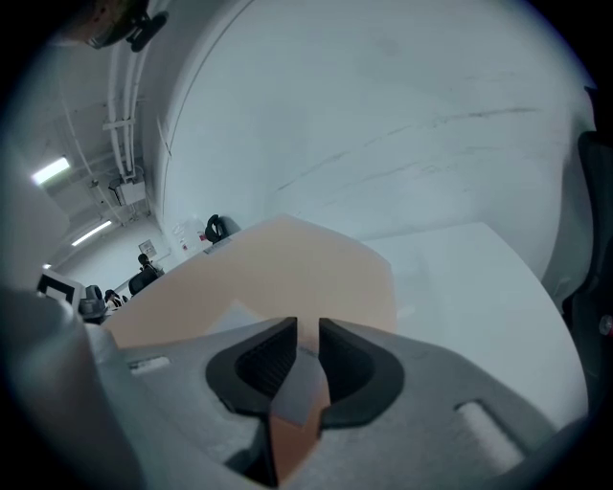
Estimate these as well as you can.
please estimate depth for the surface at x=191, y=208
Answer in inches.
51.0 inches, roughly.
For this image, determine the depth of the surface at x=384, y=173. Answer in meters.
Roughly 0.392 meters.
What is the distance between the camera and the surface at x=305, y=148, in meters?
Roughly 0.480 meters.
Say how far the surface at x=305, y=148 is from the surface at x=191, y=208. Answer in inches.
They're about 58.8 inches apart.
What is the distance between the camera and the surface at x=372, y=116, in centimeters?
I'd say 32.6 centimeters.
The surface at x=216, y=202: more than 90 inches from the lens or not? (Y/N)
N
